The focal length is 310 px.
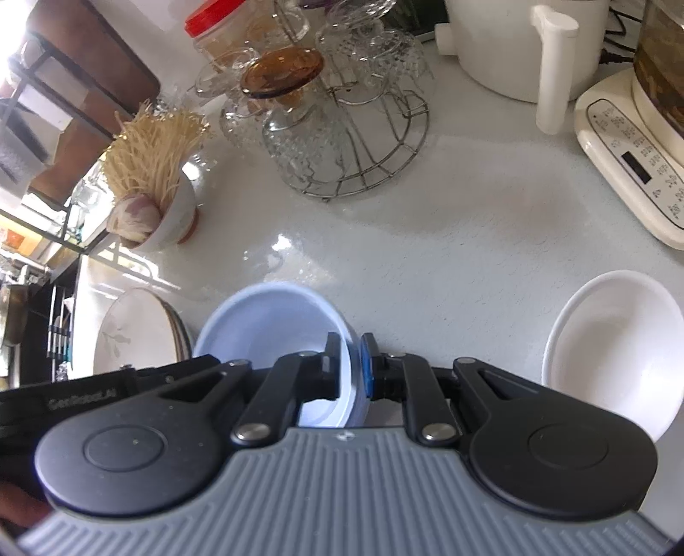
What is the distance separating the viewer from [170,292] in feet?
1.119

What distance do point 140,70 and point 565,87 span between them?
19.65 inches

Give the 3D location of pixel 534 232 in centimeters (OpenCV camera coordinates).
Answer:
(14.8, -2.4, 21.8)

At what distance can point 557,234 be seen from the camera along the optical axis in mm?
210

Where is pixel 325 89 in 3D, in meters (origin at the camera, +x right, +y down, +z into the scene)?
(-0.015, -0.123, 0.201)

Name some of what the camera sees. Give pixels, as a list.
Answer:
- empty white bowl (616, 342)

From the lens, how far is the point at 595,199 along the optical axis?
0.204m

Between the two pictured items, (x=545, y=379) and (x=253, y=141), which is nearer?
(x=545, y=379)

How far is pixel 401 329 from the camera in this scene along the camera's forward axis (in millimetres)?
234

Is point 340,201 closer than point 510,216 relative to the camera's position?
No

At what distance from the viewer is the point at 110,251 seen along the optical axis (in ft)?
1.445

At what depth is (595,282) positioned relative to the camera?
0.147 meters

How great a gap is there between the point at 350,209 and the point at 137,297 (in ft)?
0.811

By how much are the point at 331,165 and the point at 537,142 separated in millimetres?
199

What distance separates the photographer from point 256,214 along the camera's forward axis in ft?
1.072

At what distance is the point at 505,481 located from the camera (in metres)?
0.038

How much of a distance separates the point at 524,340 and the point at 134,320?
39.8cm

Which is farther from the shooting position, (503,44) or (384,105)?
(384,105)
